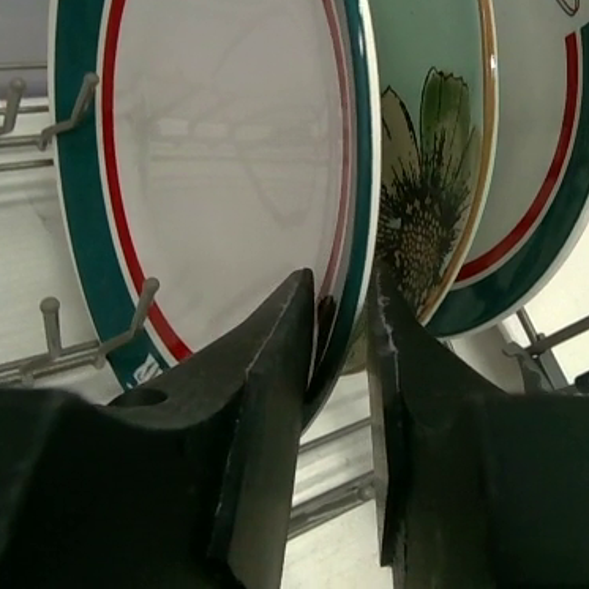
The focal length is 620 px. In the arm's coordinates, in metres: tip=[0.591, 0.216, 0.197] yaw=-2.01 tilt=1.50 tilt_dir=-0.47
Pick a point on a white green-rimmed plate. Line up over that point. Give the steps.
White green-rimmed plate: at (207, 116)
Going straight down, the gripper lands at: (339, 287)
Error right in the picture ≈ -0.037 m
Error up in the picture ≈ 0.069 m
Picture right, in the arm's axes = (cos(yaw), sin(yaw)) = (cos(-2.01), sin(-2.01)) = (-0.425, -0.905)
Picture up, in the arm's axes = (-sin(yaw), cos(yaw)) = (0.905, -0.425)
Move = error right · picture right + error up · picture up = -0.037 · (-0.425, -0.905) + 0.069 · (0.905, -0.425) = (0.078, 0.004) m
Target = tip + move = (0.591, 0.216) + (0.078, 0.004) = (0.669, 0.220) m
Length of the move = √(0.078² + 0.004²) = 0.078 m
Lined up already (within 0.02 m)? 0.078 ≥ 0.02, so no
